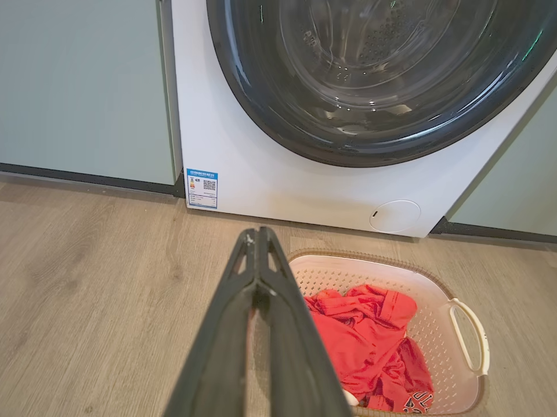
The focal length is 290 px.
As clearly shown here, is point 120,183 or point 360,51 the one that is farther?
point 120,183

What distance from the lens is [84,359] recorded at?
0.440 m

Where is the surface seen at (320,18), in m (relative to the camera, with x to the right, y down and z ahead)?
(0.063, -0.285, 0.413)

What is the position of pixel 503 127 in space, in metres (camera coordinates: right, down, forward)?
(0.403, -0.146, 0.509)

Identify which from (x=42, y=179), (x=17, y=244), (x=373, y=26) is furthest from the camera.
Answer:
(x=42, y=179)

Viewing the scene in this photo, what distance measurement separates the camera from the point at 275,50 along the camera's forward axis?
429 mm

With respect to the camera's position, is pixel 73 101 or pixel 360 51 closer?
pixel 360 51

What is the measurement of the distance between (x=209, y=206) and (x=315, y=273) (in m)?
0.304

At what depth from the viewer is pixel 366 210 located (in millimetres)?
664

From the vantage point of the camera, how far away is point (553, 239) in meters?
0.766

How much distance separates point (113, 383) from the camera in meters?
0.426

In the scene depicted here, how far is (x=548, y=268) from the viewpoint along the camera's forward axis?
0.783 m

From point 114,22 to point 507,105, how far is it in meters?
0.613

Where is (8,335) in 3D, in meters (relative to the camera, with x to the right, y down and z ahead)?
(-0.459, 0.217, 0.447)

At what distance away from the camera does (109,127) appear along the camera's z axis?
53.4 centimetres

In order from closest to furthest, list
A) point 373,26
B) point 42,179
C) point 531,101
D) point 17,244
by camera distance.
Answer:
point 373,26, point 531,101, point 17,244, point 42,179

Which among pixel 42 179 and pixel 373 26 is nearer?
pixel 373 26

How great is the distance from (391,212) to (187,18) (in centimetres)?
55.9

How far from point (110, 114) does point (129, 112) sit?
4.0 cm

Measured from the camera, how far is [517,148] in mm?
556

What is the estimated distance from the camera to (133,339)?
1.564 feet

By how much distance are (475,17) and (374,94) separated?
0.541 ft

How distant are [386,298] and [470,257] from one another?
407mm
